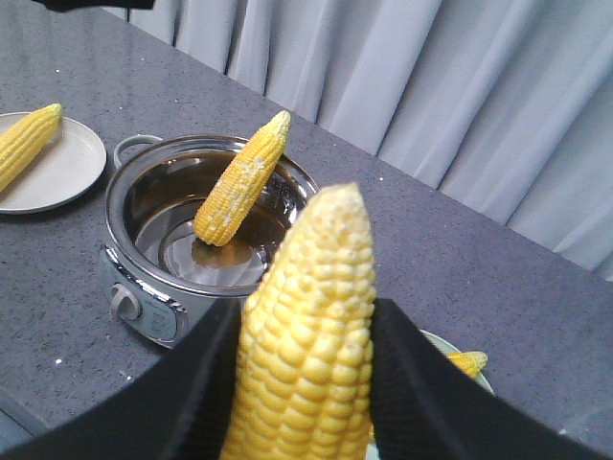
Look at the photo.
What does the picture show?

Yellow corn cobs are seen up close, in a metal pot and on plates on a dark speckled surface.

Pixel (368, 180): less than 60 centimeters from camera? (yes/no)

no

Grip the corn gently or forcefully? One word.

Gently

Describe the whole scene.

A large, slightly blurry corn cob fills the foreground, with a shiny metal pot holding another cob behind it. A white plate with a cob sits at the left, and a pale dish with more yellow corn is partly hidden at the lower right. Everything rests on a dark grey speckled surface, with a plain light background beyond its edge.

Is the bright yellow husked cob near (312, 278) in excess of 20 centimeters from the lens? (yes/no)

no

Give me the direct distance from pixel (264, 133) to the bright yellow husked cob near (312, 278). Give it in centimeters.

45

